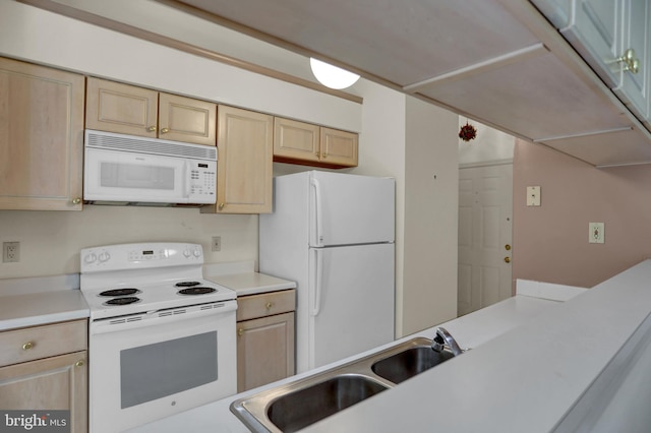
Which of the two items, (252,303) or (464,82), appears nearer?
(464,82)

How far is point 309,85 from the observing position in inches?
113

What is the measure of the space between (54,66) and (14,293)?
126 cm

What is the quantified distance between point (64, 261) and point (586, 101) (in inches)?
104

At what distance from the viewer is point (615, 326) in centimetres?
89

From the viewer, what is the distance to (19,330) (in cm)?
159

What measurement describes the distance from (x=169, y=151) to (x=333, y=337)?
1634mm

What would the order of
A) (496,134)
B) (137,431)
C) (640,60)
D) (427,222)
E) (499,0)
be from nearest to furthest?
(499,0) → (137,431) → (640,60) → (427,222) → (496,134)

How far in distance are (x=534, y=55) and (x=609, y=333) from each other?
65cm

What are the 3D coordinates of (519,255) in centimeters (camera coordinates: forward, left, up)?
(242, -129, -26)

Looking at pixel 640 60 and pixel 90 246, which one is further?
pixel 90 246

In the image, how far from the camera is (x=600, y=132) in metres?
1.32

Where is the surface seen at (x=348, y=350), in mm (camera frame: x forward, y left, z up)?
(2623, -166, -968)

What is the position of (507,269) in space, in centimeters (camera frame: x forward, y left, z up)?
(386, -193, -57)

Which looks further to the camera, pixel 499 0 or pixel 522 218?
pixel 522 218

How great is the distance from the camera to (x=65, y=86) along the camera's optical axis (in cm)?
190

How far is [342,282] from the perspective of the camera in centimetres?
258

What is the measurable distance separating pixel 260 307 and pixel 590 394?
6.33 ft

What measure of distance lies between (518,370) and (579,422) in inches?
7.1

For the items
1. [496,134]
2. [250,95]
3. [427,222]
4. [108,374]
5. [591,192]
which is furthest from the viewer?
[496,134]

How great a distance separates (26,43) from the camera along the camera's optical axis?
5.82 ft

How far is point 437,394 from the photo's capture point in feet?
1.73

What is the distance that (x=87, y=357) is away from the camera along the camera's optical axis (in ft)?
5.78
